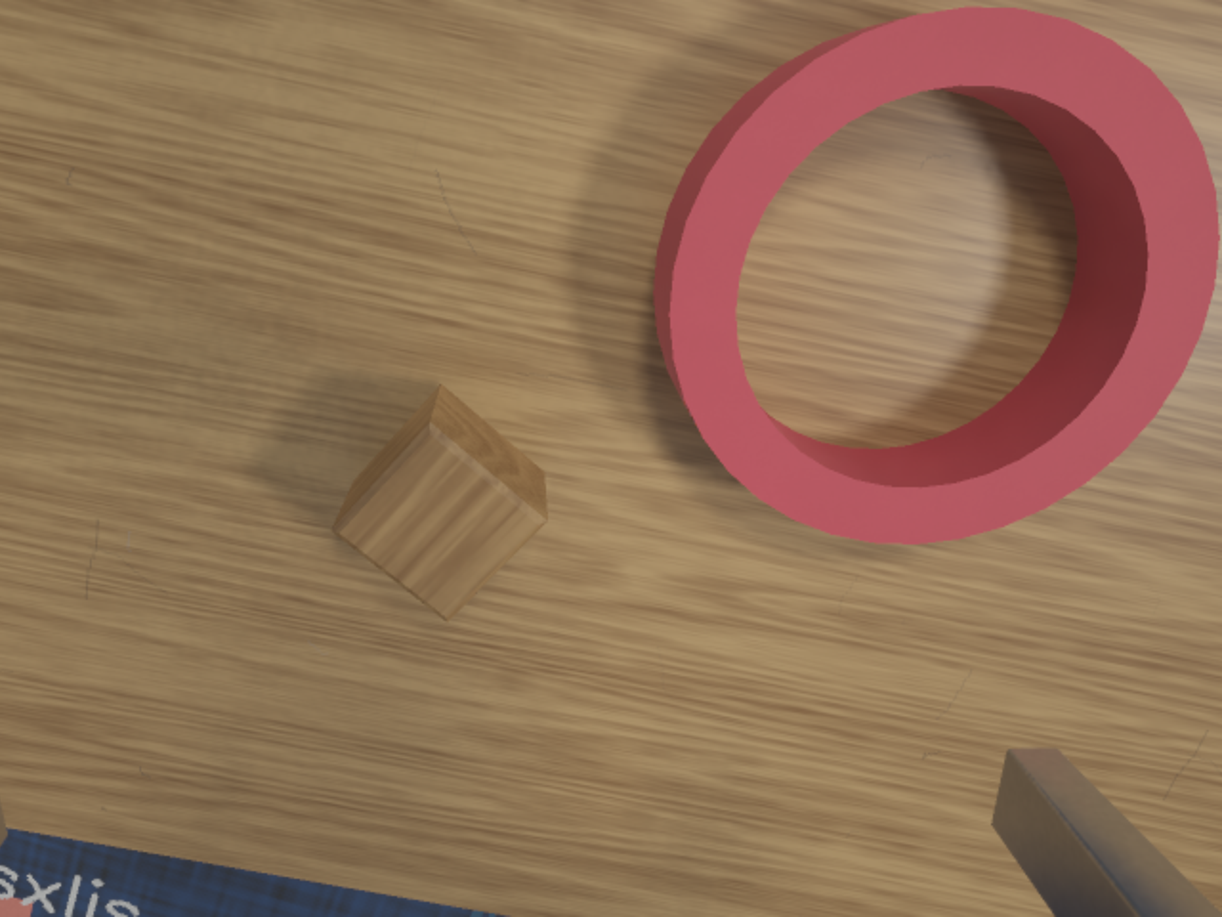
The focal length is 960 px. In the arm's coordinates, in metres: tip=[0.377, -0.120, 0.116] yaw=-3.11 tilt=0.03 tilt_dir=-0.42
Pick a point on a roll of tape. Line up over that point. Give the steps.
Roll of tape: at (1100, 331)
Where the gripper would land: (510, 435)
Error right in the image ≈ 0.119 m
Error up in the image ≈ 0.026 m
Image right, in the arm's axes = (cos(yaw), sin(yaw)) = (cos(-3.11), sin(-3.11)) = (-1.000, -0.032)
Image up, in the arm's axes = (-sin(yaw), cos(yaw)) = (0.032, -1.000)
Move = error right * image right + error up * image up = 0.119 * (-1.000, -0.032) + 0.026 * (0.032, -1.000) = (-0.118, -0.030) m
New position = tip + move = (0.377, -0.120) + (-0.118, -0.030) = (0.259, -0.150) m
Length of the move = sqrt((-0.118)^2 + (-0.030)^2) = 0.122 m
Lined up to begin with (within 0.02 m)? 0.122 >= 0.02, so no
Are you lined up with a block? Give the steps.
Block: at (443, 505)
Where the gripper would land: (510, 435)
Error right in the image ≈ -0.012 m
Error up in the image ≈ -0.005 m
Image right, in the arm's axes = (cos(yaw), sin(yaw)) = (cos(-3.11), sin(-3.11)) = (-1.000, -0.032)
Image up, in the arm's axes = (-sin(yaw), cos(yaw)) = (0.032, -1.000)
Move = error right * image right + error up * image up = -0.012 * (-1.000, -0.032) + (-0.005) * (0.032, -1.000) = (0.012, 0.005) m
New position = tip + move = (0.377, -0.120) + (0.012, 0.005) = (0.389, -0.115) m
Length of the move = sqrt(0.012^2 + 0.005^2) = 0.013 m
Lined up (within 0.02 m)? 0.013 < 0.02, so yes
